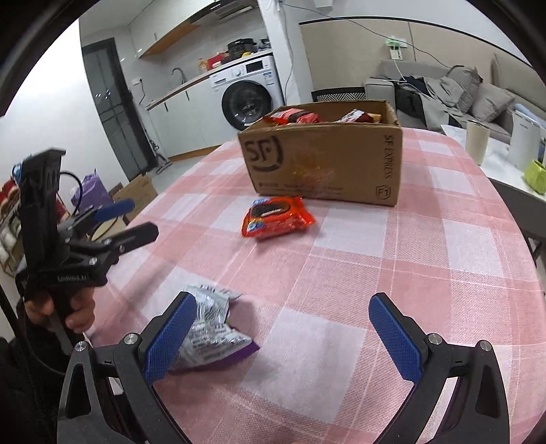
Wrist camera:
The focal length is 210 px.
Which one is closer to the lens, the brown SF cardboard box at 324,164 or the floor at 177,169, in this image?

the brown SF cardboard box

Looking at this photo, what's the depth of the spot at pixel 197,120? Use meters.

approx. 2.296 meters

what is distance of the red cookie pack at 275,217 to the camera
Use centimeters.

approx. 24.9 centimeters

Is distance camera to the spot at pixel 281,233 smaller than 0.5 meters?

yes

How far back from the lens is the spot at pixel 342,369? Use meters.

approx. 0.136 meters

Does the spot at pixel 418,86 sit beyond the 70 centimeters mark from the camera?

yes

